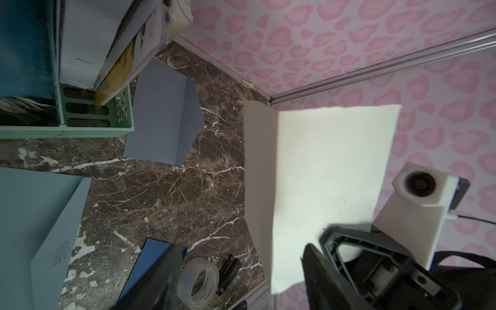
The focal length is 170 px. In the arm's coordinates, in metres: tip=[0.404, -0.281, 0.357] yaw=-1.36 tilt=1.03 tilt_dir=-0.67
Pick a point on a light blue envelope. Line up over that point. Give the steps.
Light blue envelope: at (42, 198)
Spot straight below the gripper: (89, 200)
Offset right in the picture ~ -0.054 m
Offset up in the picture ~ 0.009 m
Picture right, in the arm's axes = (cos(yaw), sin(yaw)) = (cos(-1.36), sin(-1.36)) = (0.209, -0.978)
Picture up, in the arm's axes = (-sin(yaw), cos(yaw)) = (0.978, 0.209)
Move = offset right * picture right + offset up * picture up = -0.054 * (0.209, -0.978) + 0.009 * (0.978, 0.209) = (-0.002, 0.055) m
New position = tip + move = (0.404, -0.281) + (-0.002, 0.055) = (0.402, -0.226) m
Length of the move = sqrt((-0.002)**2 + 0.055**2) = 0.055 m
Lined up before moving (within 0.02 m)? 0.055 >= 0.02, so no
